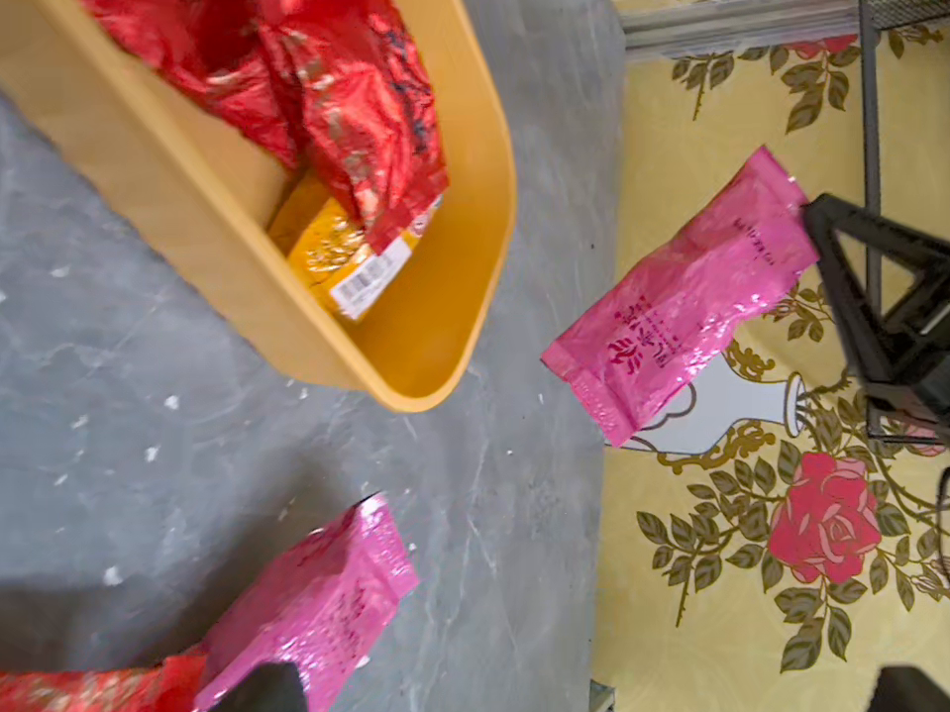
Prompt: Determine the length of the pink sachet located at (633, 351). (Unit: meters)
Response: 0.132

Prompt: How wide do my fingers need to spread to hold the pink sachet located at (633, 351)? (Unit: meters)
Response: 0.052

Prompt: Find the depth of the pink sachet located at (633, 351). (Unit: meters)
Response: 0.301

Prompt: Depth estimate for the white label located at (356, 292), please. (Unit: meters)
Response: 0.298

